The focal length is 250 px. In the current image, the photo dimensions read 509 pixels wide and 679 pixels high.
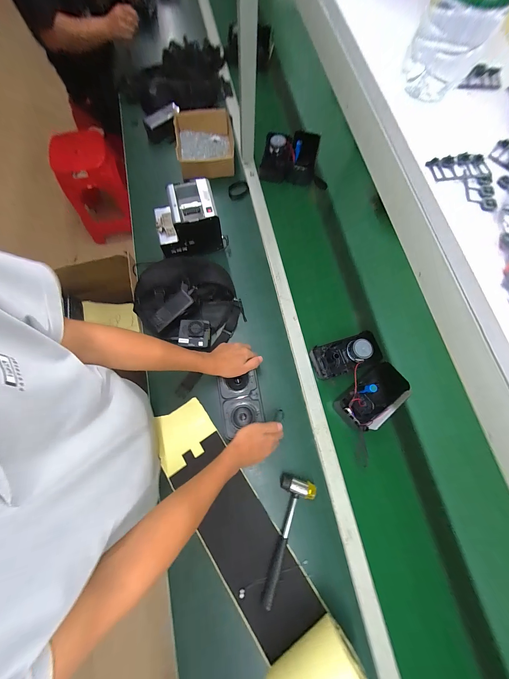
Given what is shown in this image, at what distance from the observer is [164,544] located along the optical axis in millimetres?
328

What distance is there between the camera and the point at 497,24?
20.3 cm

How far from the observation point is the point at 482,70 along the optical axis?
0.852ft

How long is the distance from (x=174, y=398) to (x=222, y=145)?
90.0 cm

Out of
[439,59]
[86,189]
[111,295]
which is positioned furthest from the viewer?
[86,189]

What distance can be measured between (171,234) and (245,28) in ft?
1.560

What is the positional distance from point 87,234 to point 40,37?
887 mm

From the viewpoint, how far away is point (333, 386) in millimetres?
707

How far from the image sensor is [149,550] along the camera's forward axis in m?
0.318

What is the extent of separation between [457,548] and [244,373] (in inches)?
32.05

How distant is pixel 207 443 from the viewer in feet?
2.024

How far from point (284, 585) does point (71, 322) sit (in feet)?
2.204

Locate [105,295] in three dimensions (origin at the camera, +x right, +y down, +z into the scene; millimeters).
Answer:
(-630, -189, 1043)

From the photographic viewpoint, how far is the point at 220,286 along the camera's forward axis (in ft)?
2.317

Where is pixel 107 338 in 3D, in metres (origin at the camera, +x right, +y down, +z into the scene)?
(-0.233, -0.003, 0.392)

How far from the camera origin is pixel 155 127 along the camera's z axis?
888mm

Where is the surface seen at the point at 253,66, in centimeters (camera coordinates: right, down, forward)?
(-0.1, -70.1, 63.1)

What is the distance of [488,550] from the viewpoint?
2.161 feet

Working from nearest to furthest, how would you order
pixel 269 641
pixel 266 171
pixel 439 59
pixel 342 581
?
pixel 439 59, pixel 269 641, pixel 342 581, pixel 266 171

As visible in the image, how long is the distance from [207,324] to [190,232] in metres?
0.255

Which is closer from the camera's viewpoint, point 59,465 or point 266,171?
point 59,465

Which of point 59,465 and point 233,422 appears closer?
point 59,465
